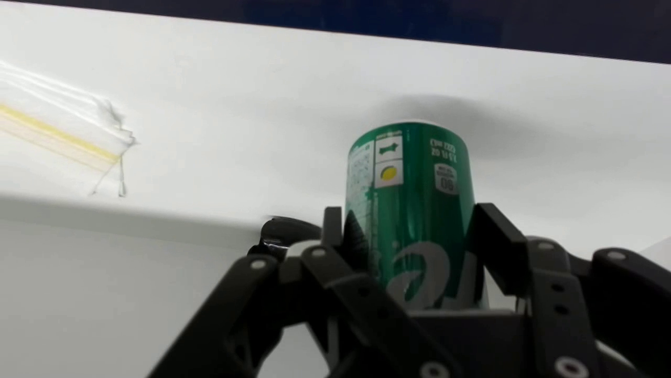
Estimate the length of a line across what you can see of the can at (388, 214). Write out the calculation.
Actual span ≈ 4.9 cm
Edges: (345, 212), (470, 218)
Span in the image = √((470 - 345)² + (218 - 212)²) = 125 px
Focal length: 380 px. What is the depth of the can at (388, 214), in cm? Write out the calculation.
Depth = focal length · actual span / span in the image = 380 · 4.9 / 125 = 14.9 cm
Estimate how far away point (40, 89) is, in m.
0.241
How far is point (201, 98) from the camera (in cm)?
23.1
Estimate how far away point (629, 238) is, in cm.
31.0
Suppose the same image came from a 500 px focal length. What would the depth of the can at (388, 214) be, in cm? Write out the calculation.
Depth = focal length · actual span / span in the image = 500 · 4.9 / 125 = 19.6 cm
